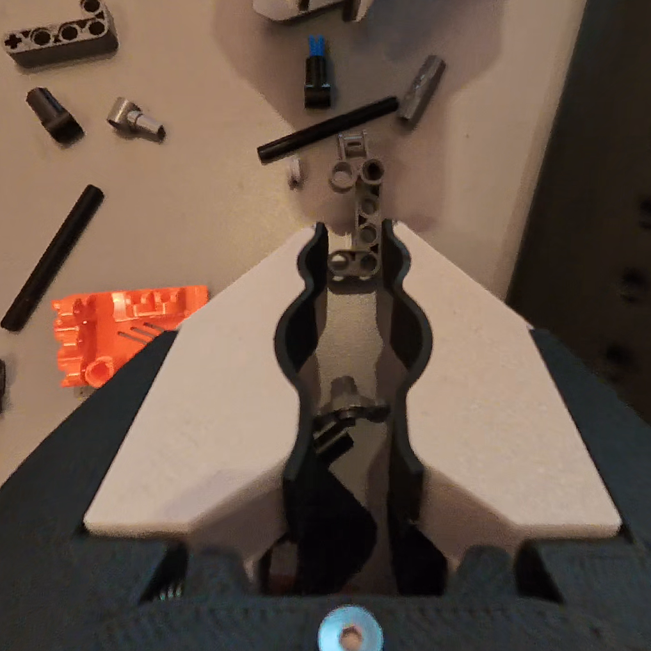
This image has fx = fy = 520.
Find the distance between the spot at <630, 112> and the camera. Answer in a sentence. The distance between the camera and the spot at <630, 112> comes out to 13.9 cm.
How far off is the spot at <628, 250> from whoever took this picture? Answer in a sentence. The depth of the spot at <628, 250> is 13.5 cm.
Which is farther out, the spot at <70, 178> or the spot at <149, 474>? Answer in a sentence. Of the pair the spot at <70, 178> and the spot at <149, 474>, the one farther out is the spot at <70, 178>.
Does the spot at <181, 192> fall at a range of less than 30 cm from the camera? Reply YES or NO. YES.
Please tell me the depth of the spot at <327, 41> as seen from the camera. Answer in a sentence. From where the picture was taken, the spot at <327, 41> is about 16.3 cm away.
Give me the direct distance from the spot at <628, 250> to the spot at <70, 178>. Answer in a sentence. A string stretched from the spot at <628, 250> to the spot at <70, 178> would measure 16.4 cm.
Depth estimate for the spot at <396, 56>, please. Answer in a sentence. The scene depth at the spot at <396, 56> is 16.2 cm.
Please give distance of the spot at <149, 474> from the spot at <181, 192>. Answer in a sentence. Going straight from the spot at <149, 474> to the spot at <181, 192> covers 10.7 cm.
